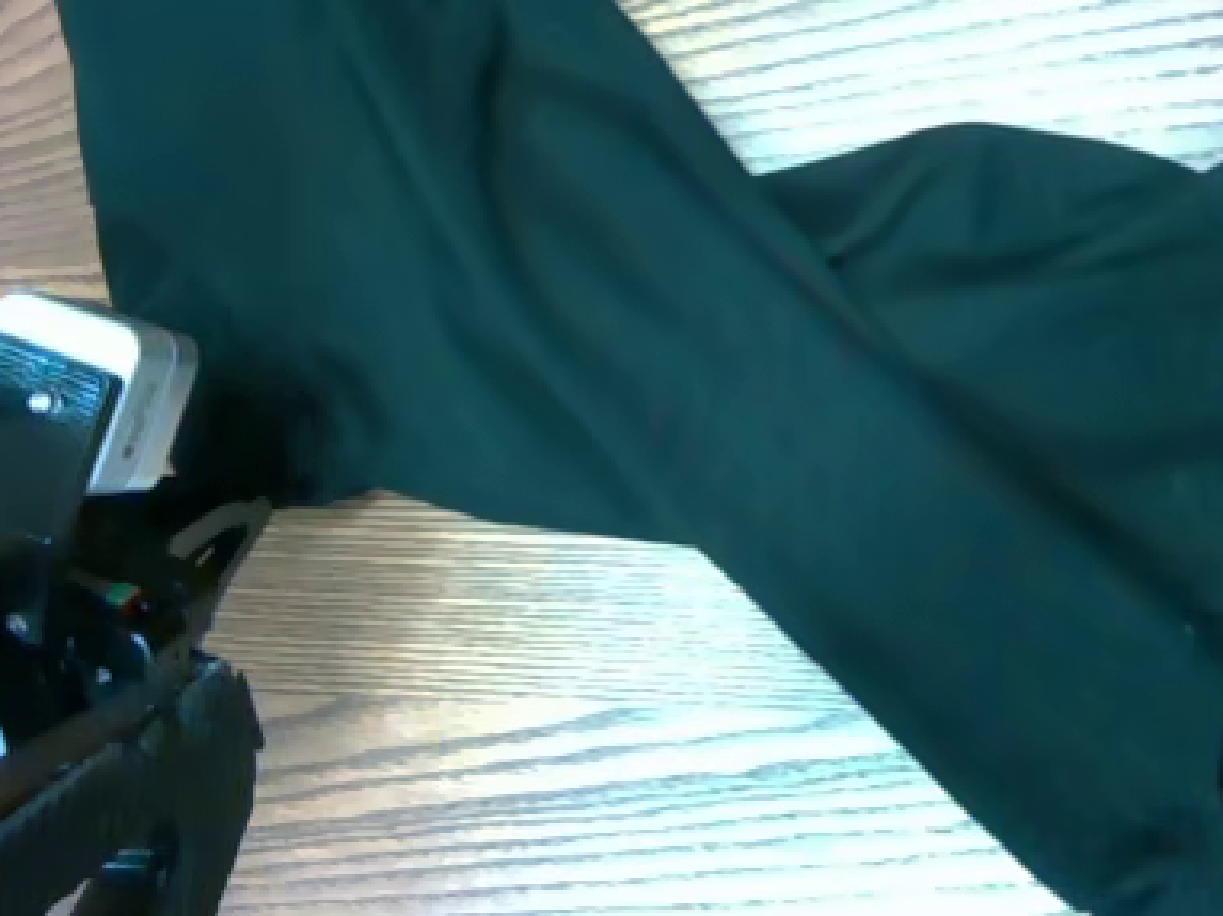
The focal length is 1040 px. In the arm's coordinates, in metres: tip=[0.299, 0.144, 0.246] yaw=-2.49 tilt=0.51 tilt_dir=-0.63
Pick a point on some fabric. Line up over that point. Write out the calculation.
Fabric: pixel (1035, 389)
Where the gripper would land: (858, 489)
Offset right in the picture ≈ 0.058 m
Offset up in the picture ≈ 0.034 m
Picture right, in the arm's axes = (cos(yaw), sin(yaw)) = (cos(-2.49), sin(-2.49)) = (-0.795, -0.606)
Picture up, in the arm's axes = (-sin(yaw), cos(yaw)) = (0.606, -0.795)
Move = offset right · picture right + offset up · picture up = 0.058 · (-0.795, -0.606) + 0.034 · (0.606, -0.795) = (-0.026, -0.062) m
Target = tip + move = (0.299, 0.144) + (-0.026, -0.062) = (0.273, 0.082) m
Length of the move = √((-0.026)² + (-0.062)²) = 0.067 m
Lined up to begin with (within 0.02 m)? 0.067 ≥ 0.02, so no
